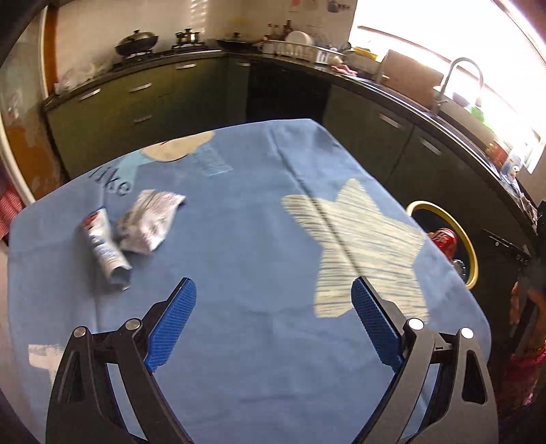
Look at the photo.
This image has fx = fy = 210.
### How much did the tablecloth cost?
Can't tell from the photo.

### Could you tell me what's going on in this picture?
A gripper with two dark fingers is held over a table covered with a blue, star-patterned cloth with a couple of small items on it, in a kitchen with dark green cabinets.

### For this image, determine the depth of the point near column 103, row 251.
14.8 cm

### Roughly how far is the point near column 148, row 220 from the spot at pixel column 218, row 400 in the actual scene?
17.2 cm

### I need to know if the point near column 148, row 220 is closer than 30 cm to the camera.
Yep

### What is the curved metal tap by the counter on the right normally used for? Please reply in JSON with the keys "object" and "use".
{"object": "tap", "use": "running water for washing and filling things"}

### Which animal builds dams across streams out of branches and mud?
The beaver.

